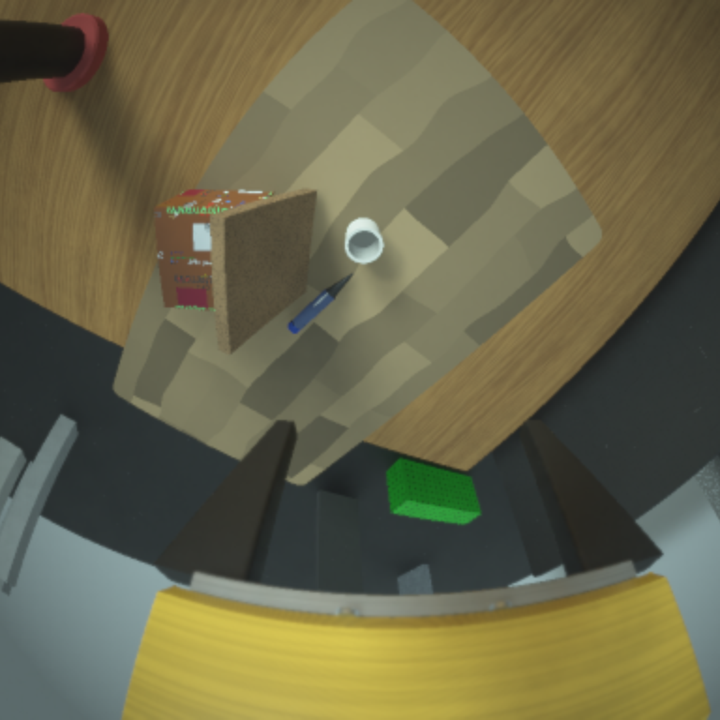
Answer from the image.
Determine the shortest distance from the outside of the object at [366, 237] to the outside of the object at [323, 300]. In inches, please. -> about 1 inch
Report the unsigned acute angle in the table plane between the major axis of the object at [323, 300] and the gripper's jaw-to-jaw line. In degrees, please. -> about 41°
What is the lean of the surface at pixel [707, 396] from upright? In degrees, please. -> about 0°
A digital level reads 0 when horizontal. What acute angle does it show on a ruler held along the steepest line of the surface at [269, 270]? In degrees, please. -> about 67°
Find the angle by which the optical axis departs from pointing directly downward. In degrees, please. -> about 38°
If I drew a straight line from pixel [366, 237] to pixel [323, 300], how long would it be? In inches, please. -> about 3 inches
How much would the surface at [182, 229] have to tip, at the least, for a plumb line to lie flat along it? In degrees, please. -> about 90°
